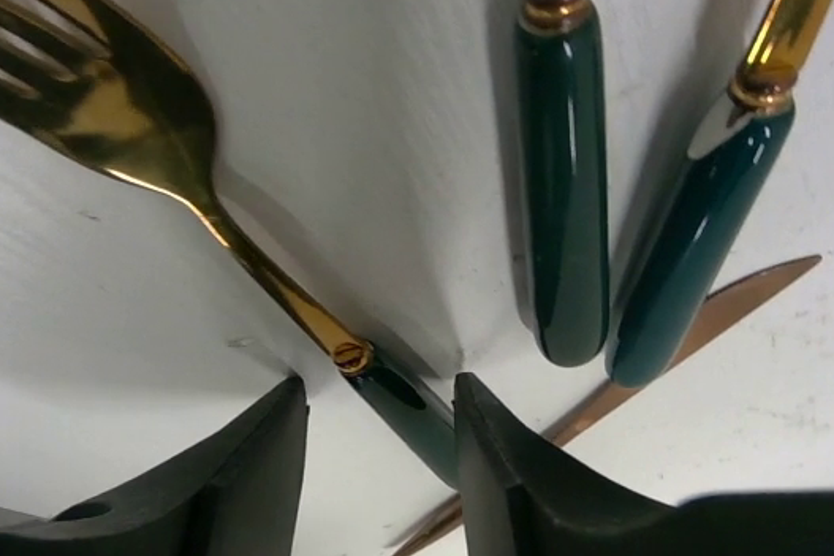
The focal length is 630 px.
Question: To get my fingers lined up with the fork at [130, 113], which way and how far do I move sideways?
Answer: Left: 3.1 cm

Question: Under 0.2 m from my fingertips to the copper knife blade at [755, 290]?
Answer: Yes

